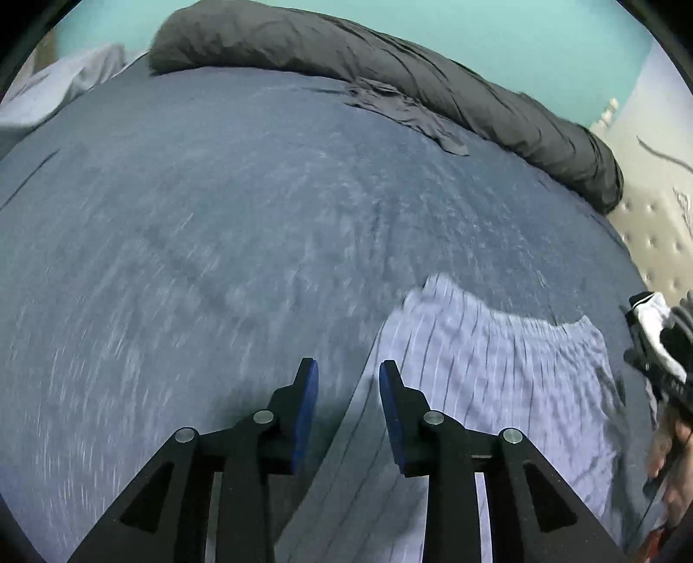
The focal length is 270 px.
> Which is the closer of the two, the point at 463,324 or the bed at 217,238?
the bed at 217,238
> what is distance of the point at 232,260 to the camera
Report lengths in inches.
7.1 inches
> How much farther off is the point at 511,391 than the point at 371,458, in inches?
2.1 inches
